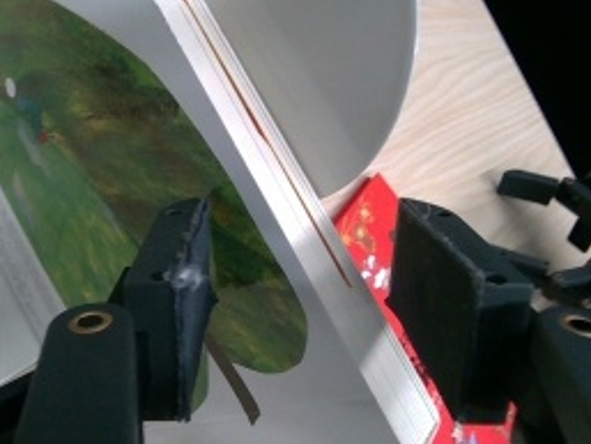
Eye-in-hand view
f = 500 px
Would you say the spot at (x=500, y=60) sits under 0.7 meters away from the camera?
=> yes
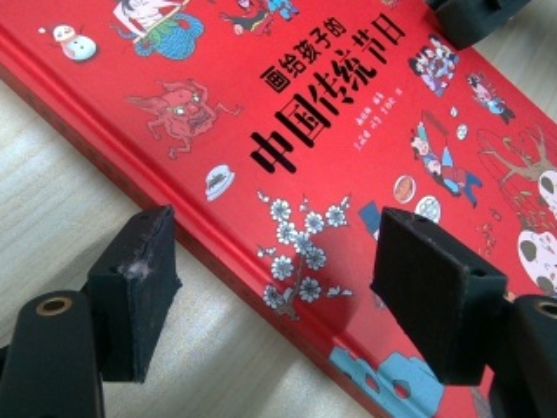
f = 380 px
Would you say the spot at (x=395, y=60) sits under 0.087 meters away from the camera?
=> no
